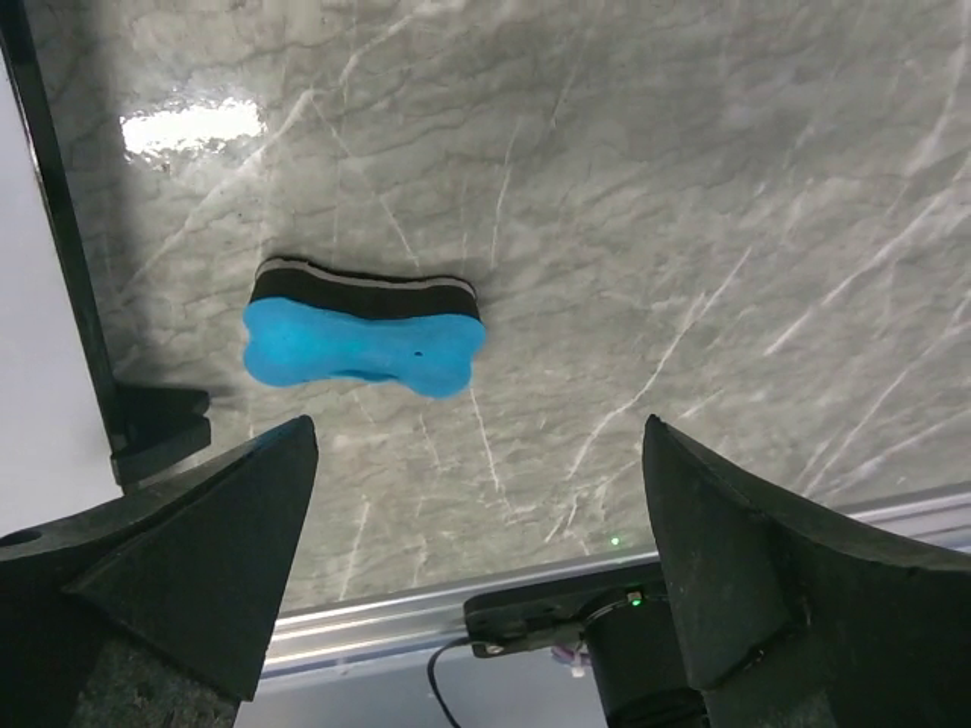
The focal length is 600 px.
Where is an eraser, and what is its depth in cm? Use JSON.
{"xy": [364, 337], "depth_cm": 18.1}
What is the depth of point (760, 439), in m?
0.29
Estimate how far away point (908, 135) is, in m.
0.19
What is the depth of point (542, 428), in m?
0.26
